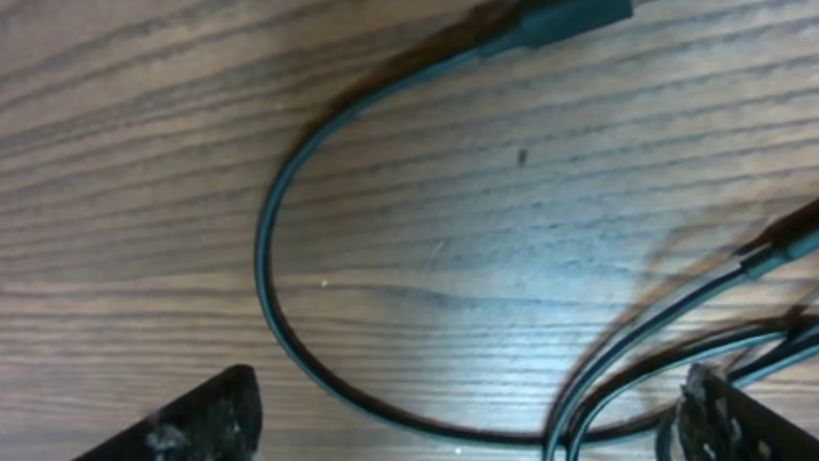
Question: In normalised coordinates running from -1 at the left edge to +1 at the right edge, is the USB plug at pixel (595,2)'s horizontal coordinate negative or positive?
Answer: positive

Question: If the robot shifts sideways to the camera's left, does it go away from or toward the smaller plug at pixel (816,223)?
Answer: away from

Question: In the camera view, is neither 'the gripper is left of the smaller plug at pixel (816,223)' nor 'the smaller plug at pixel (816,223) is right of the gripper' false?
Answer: yes

